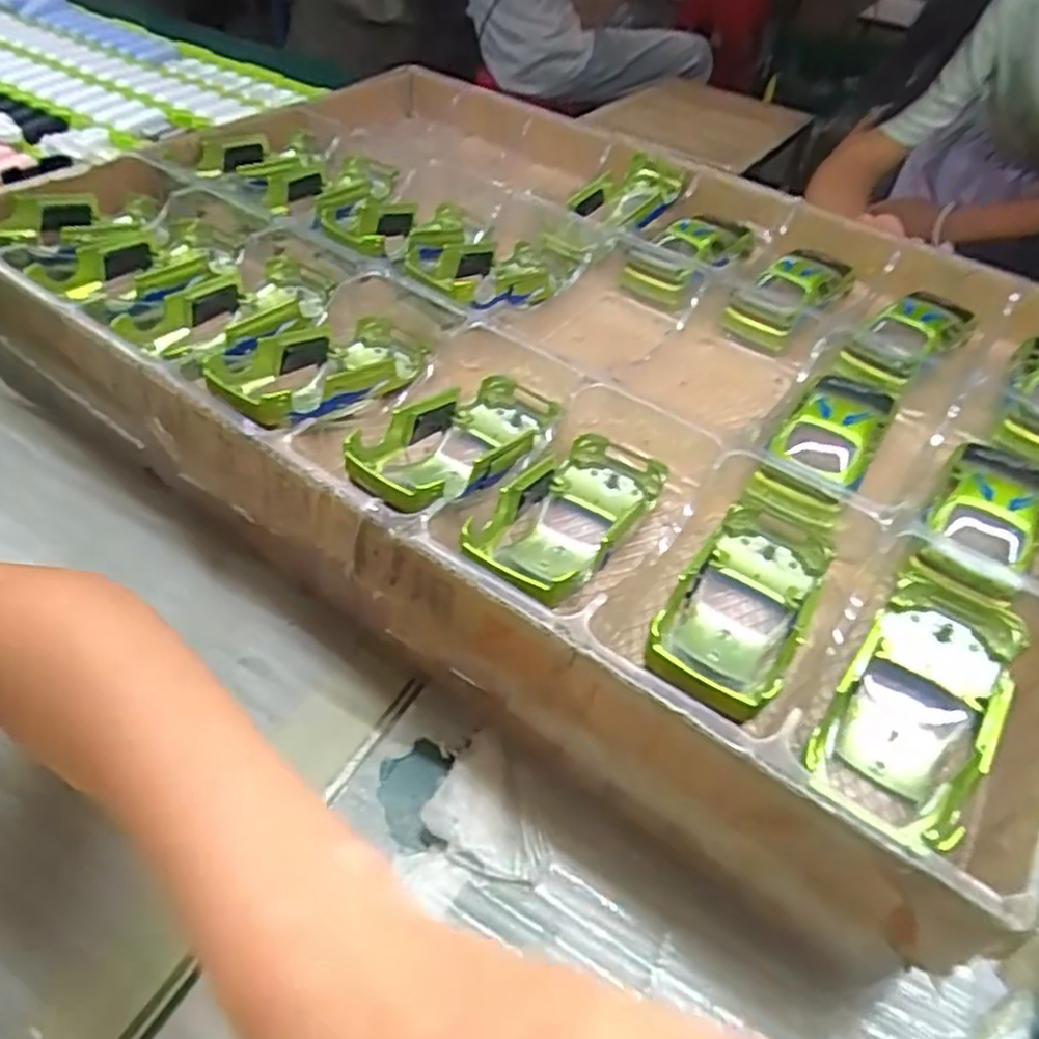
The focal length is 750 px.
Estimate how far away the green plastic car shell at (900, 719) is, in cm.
30.6
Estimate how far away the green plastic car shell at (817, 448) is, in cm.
41.0
